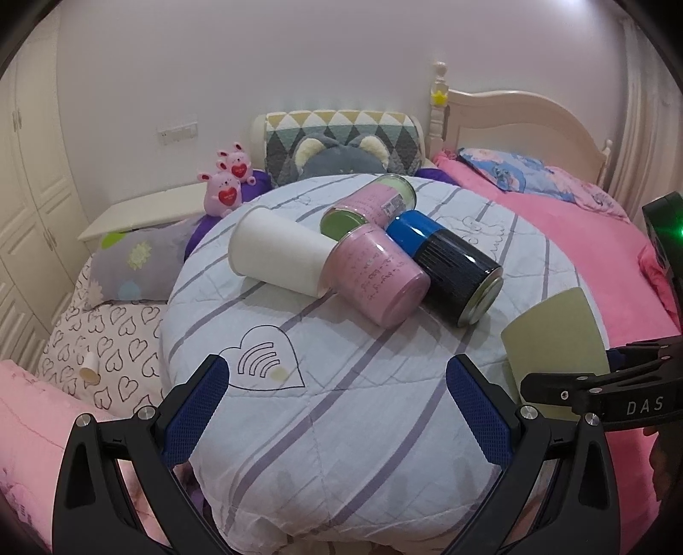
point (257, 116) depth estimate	1.03 m.
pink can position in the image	(379, 278)
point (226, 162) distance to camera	0.80 m.
